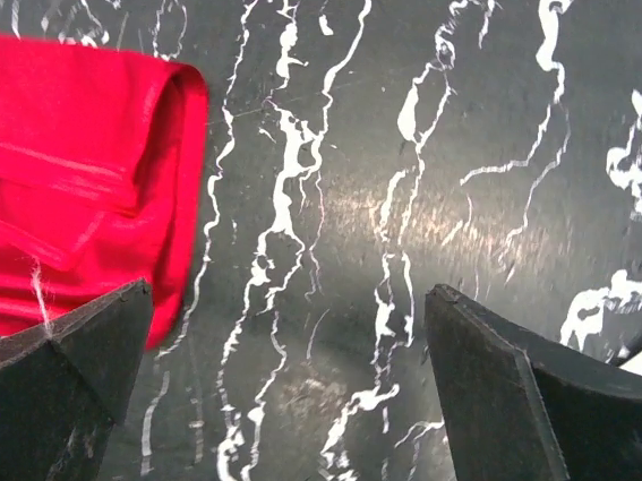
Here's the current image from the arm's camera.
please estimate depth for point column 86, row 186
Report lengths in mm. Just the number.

253

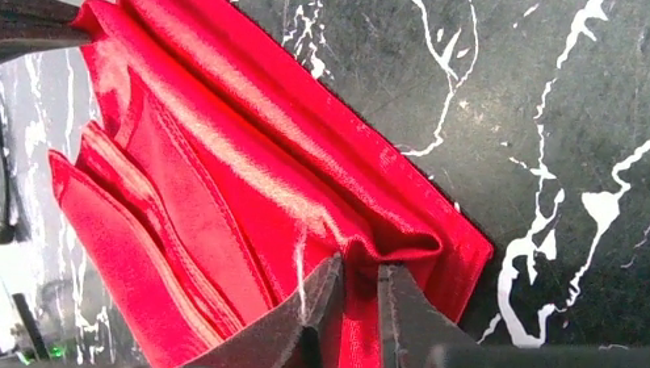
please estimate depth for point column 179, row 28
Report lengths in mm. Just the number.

218

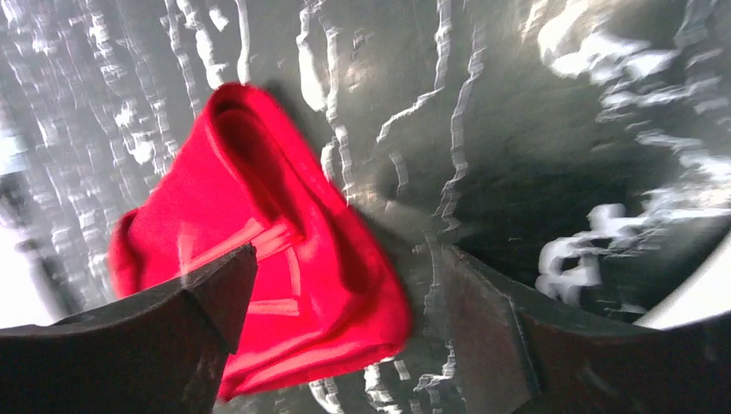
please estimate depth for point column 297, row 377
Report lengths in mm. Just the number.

219

